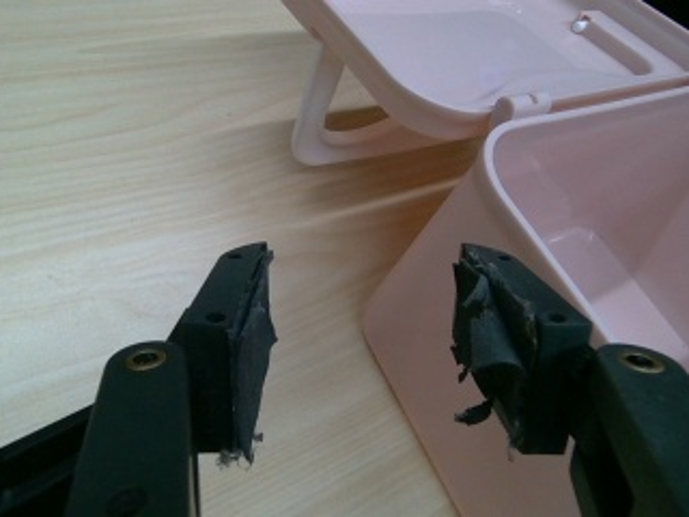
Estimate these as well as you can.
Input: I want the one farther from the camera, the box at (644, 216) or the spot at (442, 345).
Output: The box at (644, 216).
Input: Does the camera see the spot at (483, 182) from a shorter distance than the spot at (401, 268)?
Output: Yes.
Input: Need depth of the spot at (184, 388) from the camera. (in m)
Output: About 0.064 m.
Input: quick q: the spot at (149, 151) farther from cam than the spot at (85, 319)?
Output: Yes.
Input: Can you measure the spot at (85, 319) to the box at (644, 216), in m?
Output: About 0.329 m.
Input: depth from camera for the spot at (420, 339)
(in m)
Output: About 0.197 m.
